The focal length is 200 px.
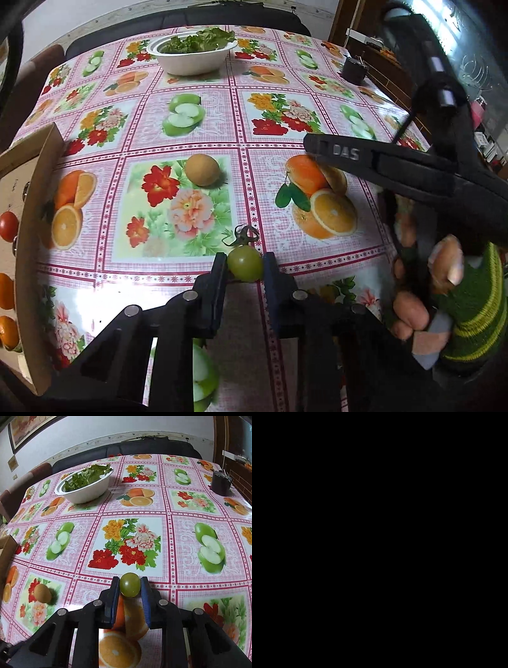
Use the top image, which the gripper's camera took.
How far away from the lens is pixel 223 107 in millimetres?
213

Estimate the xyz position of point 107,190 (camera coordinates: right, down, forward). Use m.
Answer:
(-0.124, -0.016, 0.146)

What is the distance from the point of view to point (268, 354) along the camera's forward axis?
99 mm

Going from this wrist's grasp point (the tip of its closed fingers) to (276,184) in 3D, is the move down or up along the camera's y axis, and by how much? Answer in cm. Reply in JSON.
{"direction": "up", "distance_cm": 5.5}

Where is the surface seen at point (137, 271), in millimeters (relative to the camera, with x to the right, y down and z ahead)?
(-75, 45, 118)

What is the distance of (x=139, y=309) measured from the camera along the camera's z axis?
0.216 ft

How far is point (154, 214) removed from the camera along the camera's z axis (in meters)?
0.141

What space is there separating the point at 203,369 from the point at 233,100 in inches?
10.79

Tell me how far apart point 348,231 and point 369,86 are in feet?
1.442

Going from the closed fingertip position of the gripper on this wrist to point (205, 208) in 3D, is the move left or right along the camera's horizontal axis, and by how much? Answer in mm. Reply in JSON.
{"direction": "left", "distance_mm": 29}

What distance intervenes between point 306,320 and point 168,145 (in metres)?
0.182

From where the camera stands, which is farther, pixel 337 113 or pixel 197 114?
pixel 337 113

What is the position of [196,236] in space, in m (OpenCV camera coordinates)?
(-0.034, 0.020, 0.136)

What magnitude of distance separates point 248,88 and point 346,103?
16.9 centimetres

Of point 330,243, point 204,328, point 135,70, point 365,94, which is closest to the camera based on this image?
point 204,328

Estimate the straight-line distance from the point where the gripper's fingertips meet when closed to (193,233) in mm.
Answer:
40

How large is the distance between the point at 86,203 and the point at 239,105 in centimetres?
20.1

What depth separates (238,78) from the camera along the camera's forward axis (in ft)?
0.840

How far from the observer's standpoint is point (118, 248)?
0.123m

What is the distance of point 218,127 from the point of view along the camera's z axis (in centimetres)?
19.4

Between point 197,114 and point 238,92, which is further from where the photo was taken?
point 238,92

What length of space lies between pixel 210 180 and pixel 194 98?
14.5 centimetres

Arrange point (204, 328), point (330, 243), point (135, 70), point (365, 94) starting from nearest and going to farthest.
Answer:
1. point (204, 328)
2. point (330, 243)
3. point (135, 70)
4. point (365, 94)

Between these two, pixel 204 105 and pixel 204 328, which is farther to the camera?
pixel 204 105

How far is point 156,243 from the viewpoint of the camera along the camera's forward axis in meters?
0.130

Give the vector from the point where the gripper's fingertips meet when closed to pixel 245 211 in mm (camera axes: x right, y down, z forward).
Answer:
(2, -32, 19)

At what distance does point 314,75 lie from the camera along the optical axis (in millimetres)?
312
